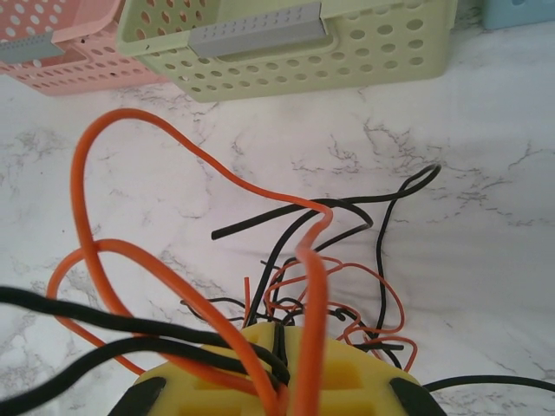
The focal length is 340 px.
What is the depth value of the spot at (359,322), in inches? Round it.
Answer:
around 8 inches
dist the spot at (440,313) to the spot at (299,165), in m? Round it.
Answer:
around 0.13 metres
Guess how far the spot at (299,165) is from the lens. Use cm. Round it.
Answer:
around 24 centimetres
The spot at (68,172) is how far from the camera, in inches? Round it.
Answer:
around 14 inches
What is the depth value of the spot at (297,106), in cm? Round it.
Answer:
around 26 centimetres
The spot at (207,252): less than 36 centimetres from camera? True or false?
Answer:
true
